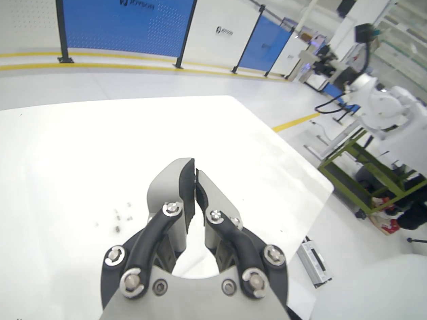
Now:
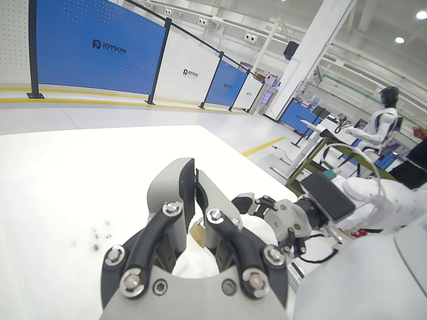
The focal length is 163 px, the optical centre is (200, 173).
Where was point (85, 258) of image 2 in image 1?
[107, 238]
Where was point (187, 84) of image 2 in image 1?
[220, 45]
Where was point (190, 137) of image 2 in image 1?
[219, 110]
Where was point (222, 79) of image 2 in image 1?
[260, 38]
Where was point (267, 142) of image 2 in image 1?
[304, 116]
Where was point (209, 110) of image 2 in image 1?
[242, 75]
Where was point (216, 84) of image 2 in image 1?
[253, 44]
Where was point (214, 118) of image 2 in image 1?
[247, 85]
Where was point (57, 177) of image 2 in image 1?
[81, 153]
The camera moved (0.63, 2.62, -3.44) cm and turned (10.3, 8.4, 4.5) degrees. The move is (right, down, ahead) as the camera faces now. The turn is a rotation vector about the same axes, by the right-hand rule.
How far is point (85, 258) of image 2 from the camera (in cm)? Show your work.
In image 1: (107, 238)
Lens distortion: too large to triangulate
Estimated depth: about 23.2 cm
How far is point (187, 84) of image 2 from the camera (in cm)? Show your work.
In image 1: (220, 45)
Lens distortion: too large to triangulate
Estimated depth: about 303.9 cm
